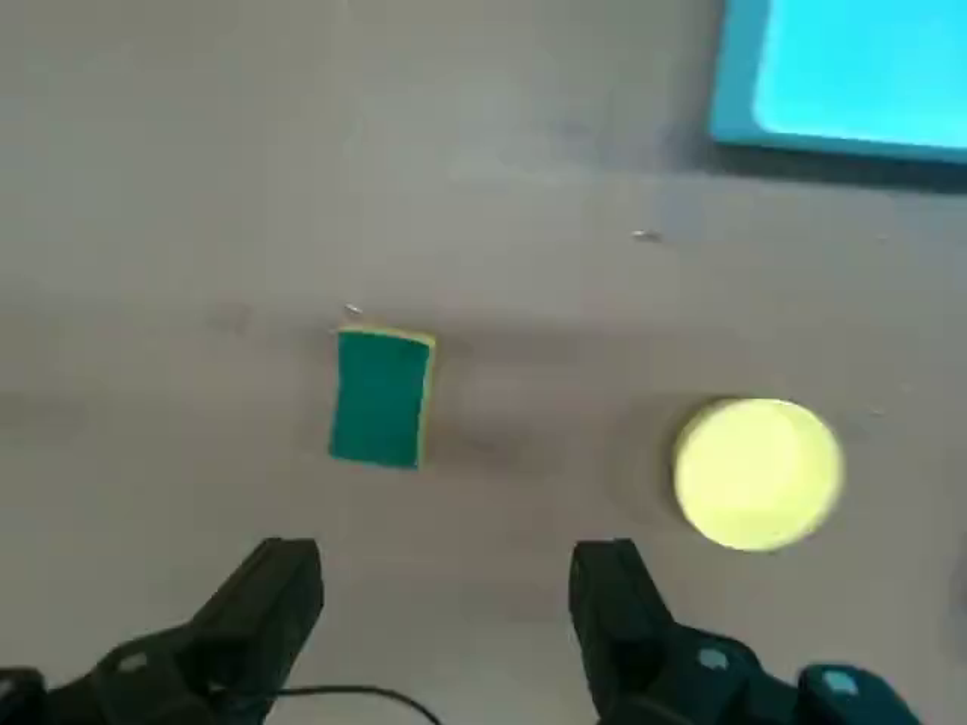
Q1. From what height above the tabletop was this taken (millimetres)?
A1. 443

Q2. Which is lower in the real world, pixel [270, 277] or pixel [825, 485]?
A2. pixel [270, 277]

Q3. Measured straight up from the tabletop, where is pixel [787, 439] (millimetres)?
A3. 19

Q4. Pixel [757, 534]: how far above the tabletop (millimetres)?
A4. 38

